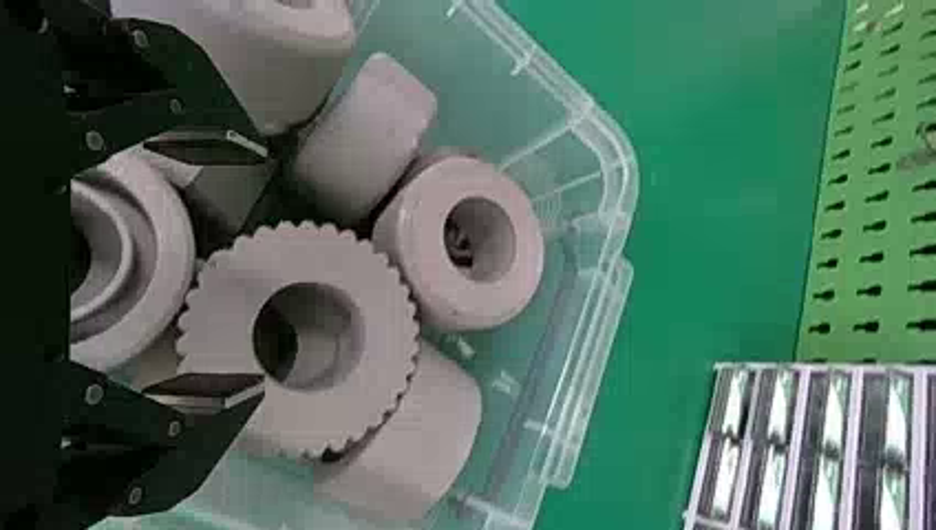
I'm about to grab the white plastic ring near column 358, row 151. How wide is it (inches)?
1.8 inches

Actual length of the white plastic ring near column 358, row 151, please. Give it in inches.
3.5 inches

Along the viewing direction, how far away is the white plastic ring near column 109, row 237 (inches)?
8.0 inches

